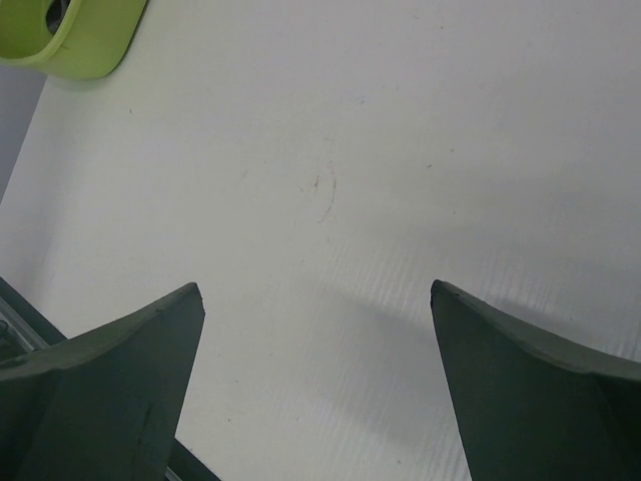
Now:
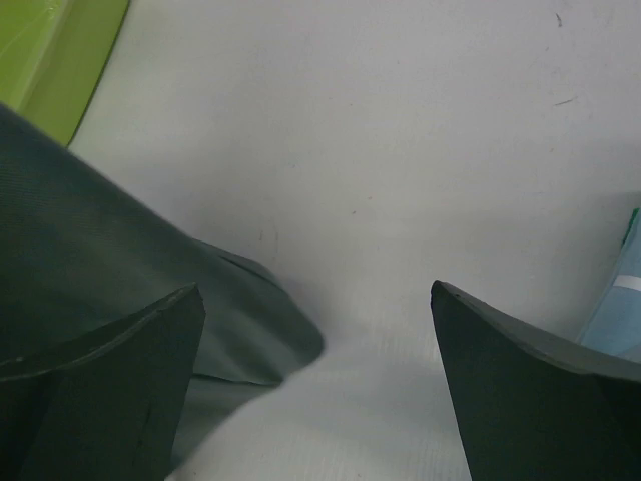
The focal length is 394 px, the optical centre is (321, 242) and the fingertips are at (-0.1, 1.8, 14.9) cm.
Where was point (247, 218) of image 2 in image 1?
[304, 160]
